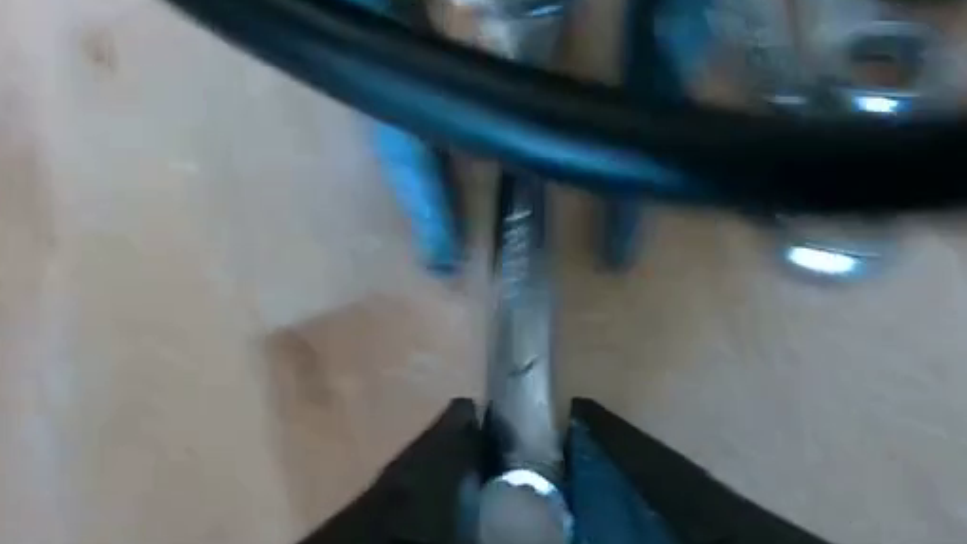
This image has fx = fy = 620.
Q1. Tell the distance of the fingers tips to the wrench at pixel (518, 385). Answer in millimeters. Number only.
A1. 13

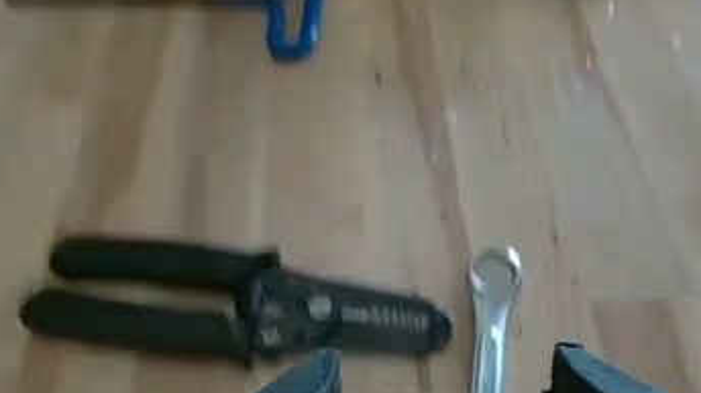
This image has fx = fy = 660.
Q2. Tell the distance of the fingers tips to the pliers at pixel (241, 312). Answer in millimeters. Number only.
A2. 158

